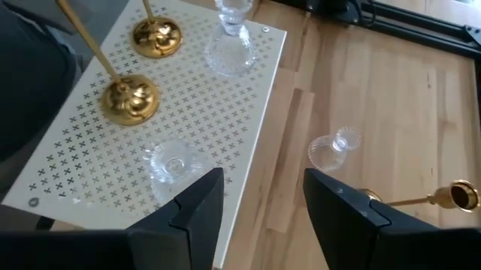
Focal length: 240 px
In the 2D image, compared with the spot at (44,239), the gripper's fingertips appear higher.
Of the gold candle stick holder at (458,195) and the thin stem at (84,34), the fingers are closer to the thin stem.
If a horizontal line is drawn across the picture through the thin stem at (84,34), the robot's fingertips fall below it.
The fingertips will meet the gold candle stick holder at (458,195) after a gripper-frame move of 21.9 cm to the right, 9.5 cm down and 12.4 cm forward.
